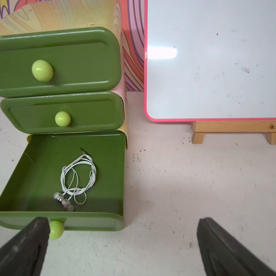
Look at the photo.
Query: From the wrist camera, does the drawer knob at <56, 229> show up left or right of the gripper?
Result: left
Query: What is the forward (approach-axis) distance from the jaw tips to the drawer knob at <56, 229> (cm)? Leave out the unit.
Result: 8.0
